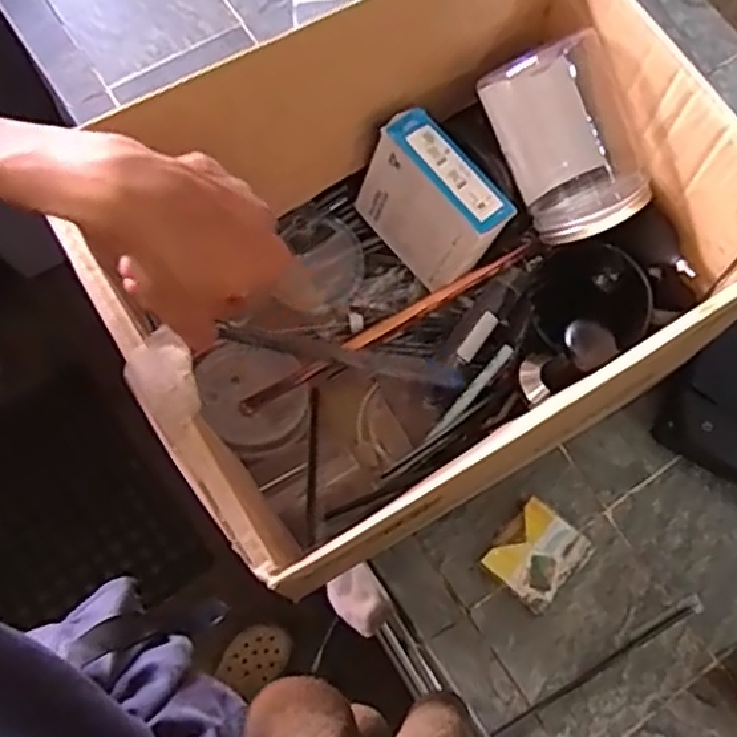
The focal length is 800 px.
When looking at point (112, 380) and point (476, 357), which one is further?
point (112, 380)

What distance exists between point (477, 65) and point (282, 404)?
0.310m

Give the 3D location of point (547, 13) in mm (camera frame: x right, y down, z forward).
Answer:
(139, -273, 618)

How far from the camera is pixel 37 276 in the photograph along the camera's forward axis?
1.815 metres

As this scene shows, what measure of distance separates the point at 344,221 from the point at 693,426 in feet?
1.154

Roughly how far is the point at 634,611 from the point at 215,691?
0.345 m

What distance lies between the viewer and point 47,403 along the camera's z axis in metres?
1.747

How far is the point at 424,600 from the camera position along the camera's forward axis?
0.657 meters

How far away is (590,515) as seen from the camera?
67.5cm

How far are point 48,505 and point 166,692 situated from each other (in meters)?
1.222

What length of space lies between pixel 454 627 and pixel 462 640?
1.2 centimetres

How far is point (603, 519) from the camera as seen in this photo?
675mm

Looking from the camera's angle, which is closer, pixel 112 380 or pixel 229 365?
pixel 229 365

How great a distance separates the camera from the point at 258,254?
0.441 metres

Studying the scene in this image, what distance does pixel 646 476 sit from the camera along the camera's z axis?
69.0 centimetres

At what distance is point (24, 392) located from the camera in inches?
68.91

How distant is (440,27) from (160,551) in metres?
1.307

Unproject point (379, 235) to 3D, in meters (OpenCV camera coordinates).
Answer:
(0.010, -0.114, 0.693)

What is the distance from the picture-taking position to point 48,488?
167.0 centimetres

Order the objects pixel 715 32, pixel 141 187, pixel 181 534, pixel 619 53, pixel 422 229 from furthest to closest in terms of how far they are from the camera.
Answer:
pixel 181 534, pixel 715 32, pixel 422 229, pixel 619 53, pixel 141 187

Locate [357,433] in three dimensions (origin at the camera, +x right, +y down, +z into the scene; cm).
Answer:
(-0.8, 5.3, 65.1)

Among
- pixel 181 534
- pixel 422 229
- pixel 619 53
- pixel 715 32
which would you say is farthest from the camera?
pixel 181 534
